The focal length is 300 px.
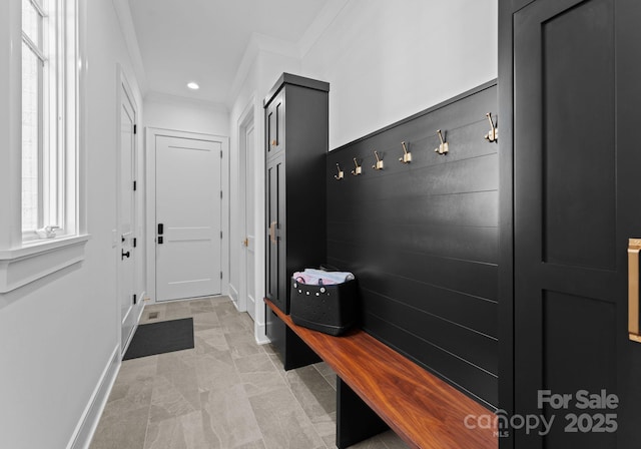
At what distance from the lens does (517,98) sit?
0.76 m

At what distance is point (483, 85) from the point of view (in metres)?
1.17

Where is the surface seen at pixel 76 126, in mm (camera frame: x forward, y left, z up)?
(1523, 1243, 498)

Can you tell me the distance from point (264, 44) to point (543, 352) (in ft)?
10.4

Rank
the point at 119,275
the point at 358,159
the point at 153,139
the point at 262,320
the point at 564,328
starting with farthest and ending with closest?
the point at 153,139 > the point at 262,320 > the point at 119,275 > the point at 358,159 > the point at 564,328

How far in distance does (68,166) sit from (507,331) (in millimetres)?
1990

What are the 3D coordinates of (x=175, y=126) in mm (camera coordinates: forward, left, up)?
(4234, 2051, 1384)

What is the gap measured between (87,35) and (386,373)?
7.96ft

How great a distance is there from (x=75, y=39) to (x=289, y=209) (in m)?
1.57

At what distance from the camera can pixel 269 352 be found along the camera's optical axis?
270 centimetres

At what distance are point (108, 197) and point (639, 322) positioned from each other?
272 cm

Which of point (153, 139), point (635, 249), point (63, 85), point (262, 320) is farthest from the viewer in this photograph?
point (153, 139)

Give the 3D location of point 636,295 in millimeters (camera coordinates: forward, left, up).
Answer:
(555, -587, -131)

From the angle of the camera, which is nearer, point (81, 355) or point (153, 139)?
point (81, 355)

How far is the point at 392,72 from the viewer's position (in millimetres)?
1785

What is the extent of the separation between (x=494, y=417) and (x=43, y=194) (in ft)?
6.96

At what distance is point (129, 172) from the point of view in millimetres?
3189

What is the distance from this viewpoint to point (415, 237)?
156cm

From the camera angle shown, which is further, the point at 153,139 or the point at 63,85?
the point at 153,139

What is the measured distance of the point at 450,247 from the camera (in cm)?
135

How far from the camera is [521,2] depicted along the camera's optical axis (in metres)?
0.75

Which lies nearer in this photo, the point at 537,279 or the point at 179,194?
the point at 537,279

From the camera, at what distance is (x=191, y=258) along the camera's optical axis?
4.34 metres
